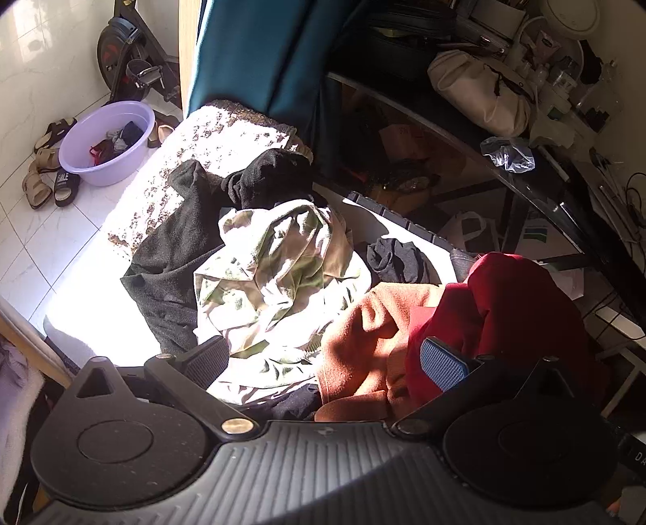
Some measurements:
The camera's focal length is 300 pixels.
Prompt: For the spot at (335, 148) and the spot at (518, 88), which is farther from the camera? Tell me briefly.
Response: The spot at (335, 148), by depth.

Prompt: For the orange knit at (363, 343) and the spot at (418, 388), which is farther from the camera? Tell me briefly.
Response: The orange knit at (363, 343), by depth.

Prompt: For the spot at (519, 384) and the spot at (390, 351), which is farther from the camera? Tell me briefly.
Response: The spot at (390, 351), by depth.

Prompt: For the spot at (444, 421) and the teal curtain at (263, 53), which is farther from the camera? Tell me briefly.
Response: The teal curtain at (263, 53), by depth.

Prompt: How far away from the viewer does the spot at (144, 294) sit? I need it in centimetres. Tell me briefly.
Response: It's 37.0 centimeters away.

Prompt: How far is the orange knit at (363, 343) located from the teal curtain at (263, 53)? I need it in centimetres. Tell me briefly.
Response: It comes to 45.2 centimeters.

